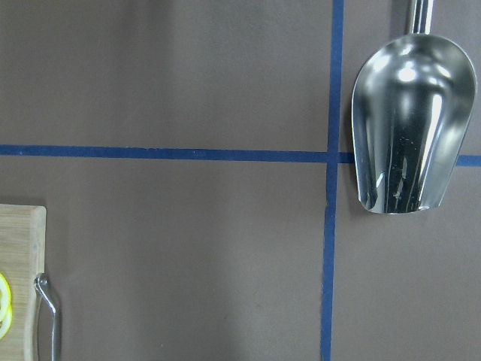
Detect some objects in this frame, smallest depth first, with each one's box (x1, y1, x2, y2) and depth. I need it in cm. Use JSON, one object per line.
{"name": "metal scoop", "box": [352, 0, 476, 214], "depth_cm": 28.0}
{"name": "yellow ring", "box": [0, 273, 11, 322], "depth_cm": 30.3}
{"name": "yellow ring", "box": [0, 305, 13, 340], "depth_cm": 30.5}
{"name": "wooden board", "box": [0, 205, 46, 361], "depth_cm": 30.7}
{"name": "curved metal handle", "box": [34, 273, 61, 361], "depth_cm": 31.5}

